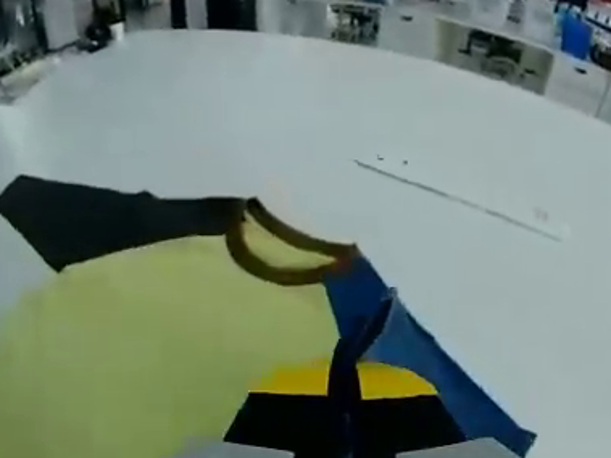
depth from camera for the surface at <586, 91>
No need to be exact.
1436 mm
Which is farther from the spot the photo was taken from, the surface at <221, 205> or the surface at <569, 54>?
the surface at <569, 54>
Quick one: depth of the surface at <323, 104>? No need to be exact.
583 mm
